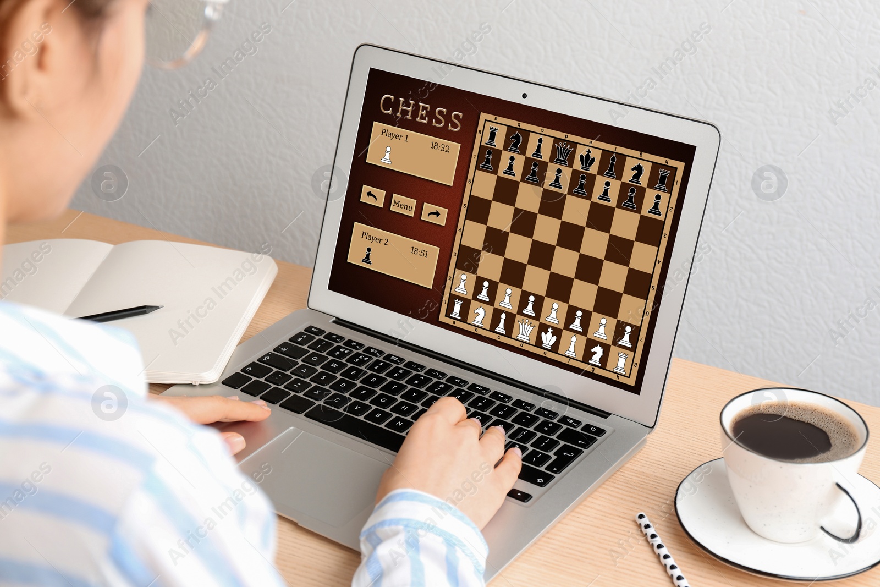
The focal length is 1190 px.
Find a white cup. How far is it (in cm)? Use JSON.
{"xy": [787, 481], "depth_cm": 71.8}
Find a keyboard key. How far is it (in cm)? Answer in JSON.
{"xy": [356, 427], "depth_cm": 83.5}
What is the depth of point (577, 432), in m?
0.840
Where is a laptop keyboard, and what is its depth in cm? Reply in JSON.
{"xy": [402, 400], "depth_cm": 86.5}
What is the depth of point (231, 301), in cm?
97.2
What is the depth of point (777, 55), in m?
1.126
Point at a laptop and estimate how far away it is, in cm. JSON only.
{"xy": [478, 291], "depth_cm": 90.4}
